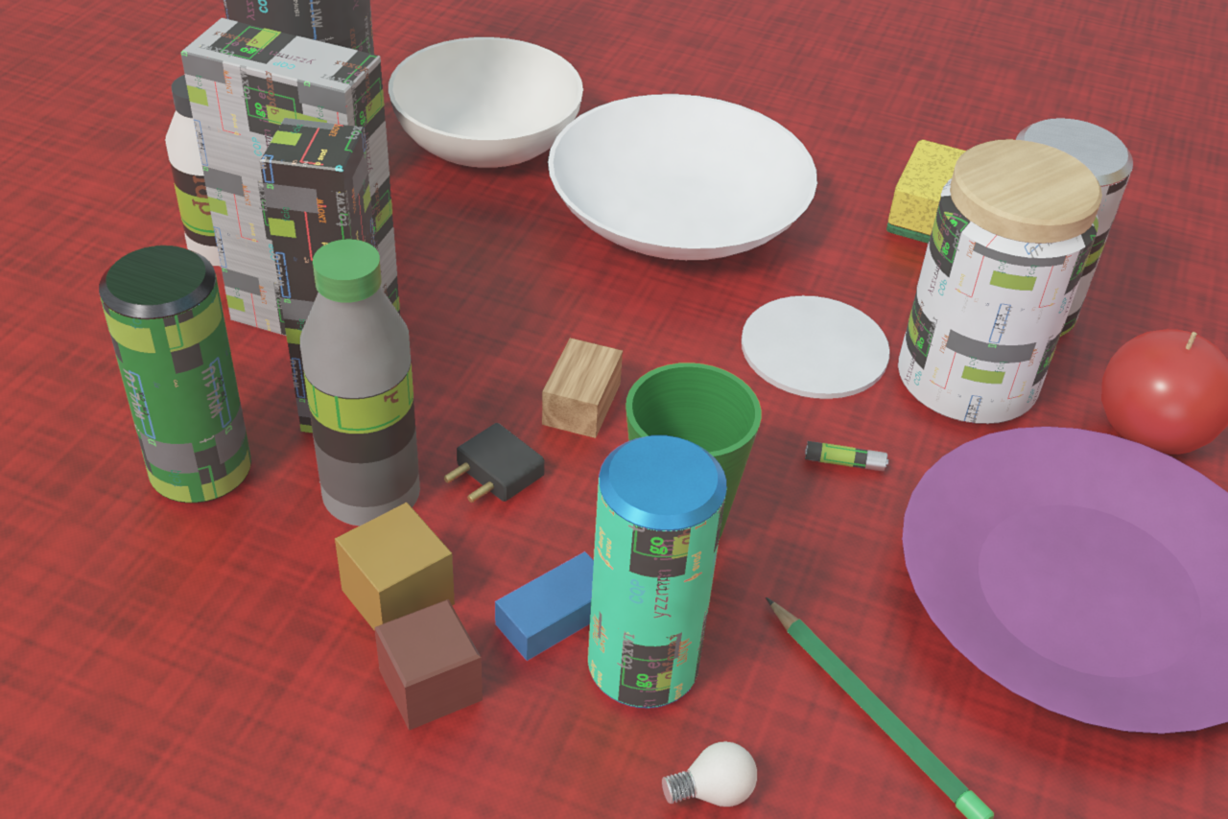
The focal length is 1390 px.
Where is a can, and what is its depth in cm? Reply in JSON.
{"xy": [653, 568], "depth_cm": 57.4}
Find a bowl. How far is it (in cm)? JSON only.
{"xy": [682, 175], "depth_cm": 95.5}
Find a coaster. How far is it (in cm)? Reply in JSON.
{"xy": [814, 347], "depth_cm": 83.3}
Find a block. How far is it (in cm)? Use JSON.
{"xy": [581, 387], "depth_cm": 76.7}
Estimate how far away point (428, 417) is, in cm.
78.1
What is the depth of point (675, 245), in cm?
84.2
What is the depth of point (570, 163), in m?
0.92
